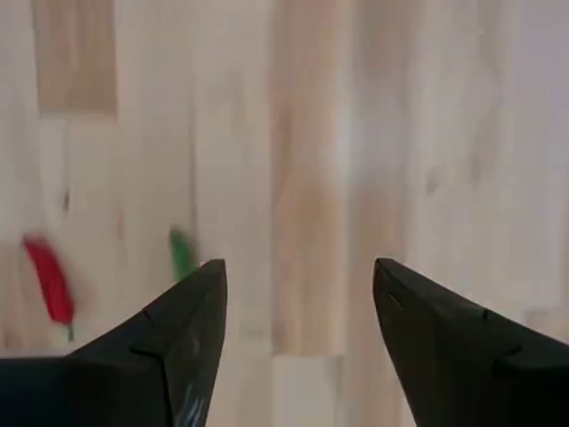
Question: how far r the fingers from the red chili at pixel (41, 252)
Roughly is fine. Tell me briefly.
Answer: 18 centimetres.

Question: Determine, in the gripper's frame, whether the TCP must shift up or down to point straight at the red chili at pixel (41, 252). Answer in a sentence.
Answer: It's down.

